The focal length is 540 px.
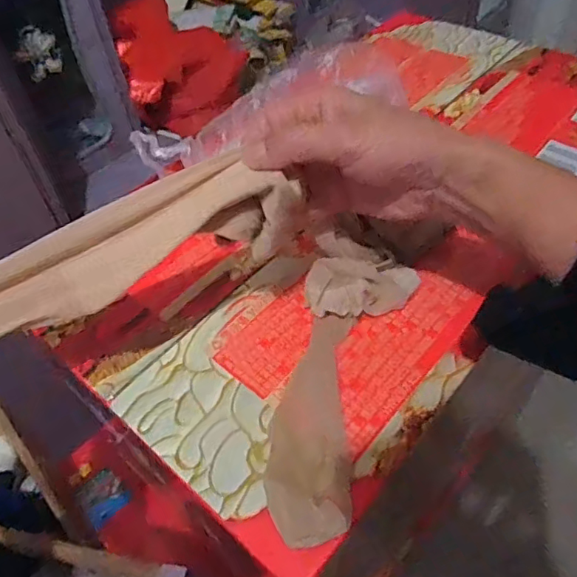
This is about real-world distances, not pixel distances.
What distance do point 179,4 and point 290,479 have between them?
142.5cm

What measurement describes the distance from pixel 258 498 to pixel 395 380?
11.7 cm

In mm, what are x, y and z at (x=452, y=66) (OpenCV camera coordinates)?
(188, -254, 615)

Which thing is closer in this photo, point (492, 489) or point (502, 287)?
point (502, 287)

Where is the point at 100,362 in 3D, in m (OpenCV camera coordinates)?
(-0.135, 0.053, 0.387)

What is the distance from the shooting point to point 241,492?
316 millimetres

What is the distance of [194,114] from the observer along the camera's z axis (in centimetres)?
127.1

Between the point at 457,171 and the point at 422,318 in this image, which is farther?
the point at 422,318

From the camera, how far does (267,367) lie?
1.225 ft

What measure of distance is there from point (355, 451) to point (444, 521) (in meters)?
1.014

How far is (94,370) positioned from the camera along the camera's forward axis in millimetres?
382

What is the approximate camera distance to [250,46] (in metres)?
1.388

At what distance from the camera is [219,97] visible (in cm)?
129.5

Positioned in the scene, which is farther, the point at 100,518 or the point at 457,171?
the point at 100,518

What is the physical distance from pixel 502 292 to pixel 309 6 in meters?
1.399

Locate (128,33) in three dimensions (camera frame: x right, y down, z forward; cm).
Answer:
(-33.8, -53.9, 113.1)

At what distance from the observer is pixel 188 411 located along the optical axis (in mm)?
354

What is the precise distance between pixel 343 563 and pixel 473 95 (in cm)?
97.0

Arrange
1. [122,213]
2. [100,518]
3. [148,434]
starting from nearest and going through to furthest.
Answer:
[122,213]
[148,434]
[100,518]

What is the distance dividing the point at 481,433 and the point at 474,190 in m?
1.046

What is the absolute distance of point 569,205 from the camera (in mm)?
281

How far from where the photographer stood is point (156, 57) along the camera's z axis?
1.176 m

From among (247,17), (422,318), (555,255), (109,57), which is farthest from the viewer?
(247,17)
